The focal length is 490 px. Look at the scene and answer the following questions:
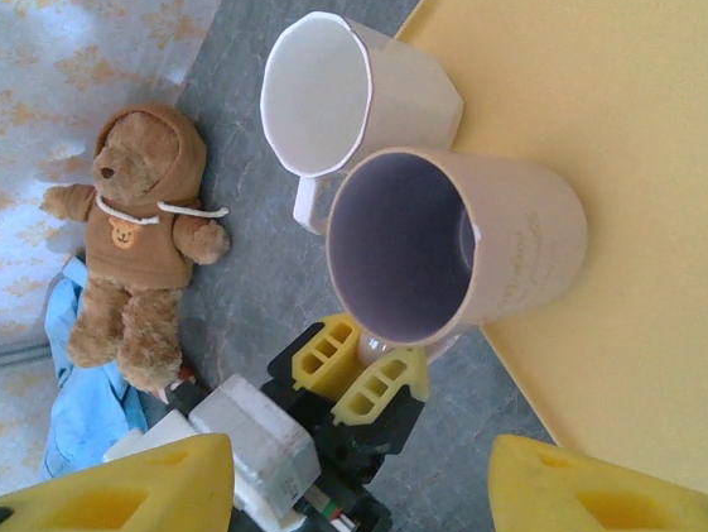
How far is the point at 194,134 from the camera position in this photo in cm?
51.1

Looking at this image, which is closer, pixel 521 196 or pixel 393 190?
pixel 521 196

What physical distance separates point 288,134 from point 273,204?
0.192m

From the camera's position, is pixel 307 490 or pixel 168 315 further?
pixel 168 315

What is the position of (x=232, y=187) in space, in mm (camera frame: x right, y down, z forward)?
(-127, -82, 520)

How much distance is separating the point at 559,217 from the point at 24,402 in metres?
0.986

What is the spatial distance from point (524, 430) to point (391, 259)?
0.517ft

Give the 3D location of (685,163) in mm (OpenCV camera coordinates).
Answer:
(167, -52, 244)

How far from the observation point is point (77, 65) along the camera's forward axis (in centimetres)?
49.1

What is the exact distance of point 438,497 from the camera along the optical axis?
1.258 ft

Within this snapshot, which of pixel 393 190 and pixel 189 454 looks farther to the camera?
pixel 393 190

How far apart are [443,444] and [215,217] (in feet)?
1.082

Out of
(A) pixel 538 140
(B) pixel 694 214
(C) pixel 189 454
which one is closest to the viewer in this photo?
(C) pixel 189 454

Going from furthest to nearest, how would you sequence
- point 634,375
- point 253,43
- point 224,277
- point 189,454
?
1. point 224,277
2. point 253,43
3. point 634,375
4. point 189,454

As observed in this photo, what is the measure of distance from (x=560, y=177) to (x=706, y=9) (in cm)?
9.9

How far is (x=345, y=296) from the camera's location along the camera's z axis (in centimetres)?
24.0

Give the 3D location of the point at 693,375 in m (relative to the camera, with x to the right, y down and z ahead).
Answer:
(0.178, 0.058, 0.253)

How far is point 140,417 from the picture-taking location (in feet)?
2.387

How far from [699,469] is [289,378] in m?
0.222

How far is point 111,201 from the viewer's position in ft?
1.685

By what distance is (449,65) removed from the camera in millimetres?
327

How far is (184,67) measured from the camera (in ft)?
1.804

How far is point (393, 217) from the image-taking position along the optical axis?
0.263 metres
